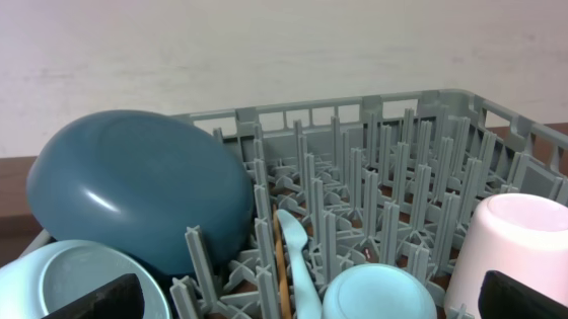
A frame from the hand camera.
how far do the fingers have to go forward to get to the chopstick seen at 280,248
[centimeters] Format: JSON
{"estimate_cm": 20.1}
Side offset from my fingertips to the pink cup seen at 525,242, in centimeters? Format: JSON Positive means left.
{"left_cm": -11.4}
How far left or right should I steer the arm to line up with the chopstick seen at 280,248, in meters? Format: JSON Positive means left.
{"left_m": 0.033}
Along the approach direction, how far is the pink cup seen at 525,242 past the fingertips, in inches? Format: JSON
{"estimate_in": 2.9}
